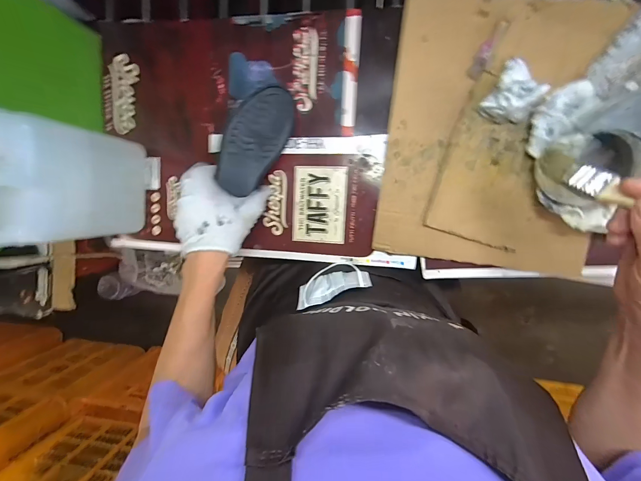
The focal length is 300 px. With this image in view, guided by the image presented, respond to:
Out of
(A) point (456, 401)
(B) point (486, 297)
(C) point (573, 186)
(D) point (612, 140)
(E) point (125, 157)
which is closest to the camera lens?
(A) point (456, 401)

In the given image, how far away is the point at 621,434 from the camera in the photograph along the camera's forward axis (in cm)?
26.9

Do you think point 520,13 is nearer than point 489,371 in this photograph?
No

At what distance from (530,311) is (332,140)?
1.123m

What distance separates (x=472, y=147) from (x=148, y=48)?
0.466 m

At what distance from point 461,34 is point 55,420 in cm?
157.4

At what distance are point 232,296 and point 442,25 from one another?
0.579 metres

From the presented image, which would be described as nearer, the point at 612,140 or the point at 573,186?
the point at 573,186

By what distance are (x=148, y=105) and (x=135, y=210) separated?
15.6cm

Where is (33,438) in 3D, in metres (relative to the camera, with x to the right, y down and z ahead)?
(-0.936, 0.645, 0.976)

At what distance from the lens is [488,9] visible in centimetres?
35.3

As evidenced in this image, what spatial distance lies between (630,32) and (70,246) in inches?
50.65

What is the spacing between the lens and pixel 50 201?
0.307 meters

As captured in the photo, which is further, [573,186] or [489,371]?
[573,186]

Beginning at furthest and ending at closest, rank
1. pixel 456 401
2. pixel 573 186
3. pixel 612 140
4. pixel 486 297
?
pixel 486 297 → pixel 612 140 → pixel 573 186 → pixel 456 401

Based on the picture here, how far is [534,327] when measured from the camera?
111.9cm

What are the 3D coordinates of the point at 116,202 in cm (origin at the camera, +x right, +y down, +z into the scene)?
(-26.9, -5.0, 39.5)

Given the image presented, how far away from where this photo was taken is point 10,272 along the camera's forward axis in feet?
3.924

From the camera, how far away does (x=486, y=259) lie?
0.381 meters

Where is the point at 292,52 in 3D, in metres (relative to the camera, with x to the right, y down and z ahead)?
(-0.037, -0.252, 0.403)

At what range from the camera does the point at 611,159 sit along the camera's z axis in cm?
32.5

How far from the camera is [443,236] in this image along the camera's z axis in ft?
1.240

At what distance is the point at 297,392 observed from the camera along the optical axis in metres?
0.194
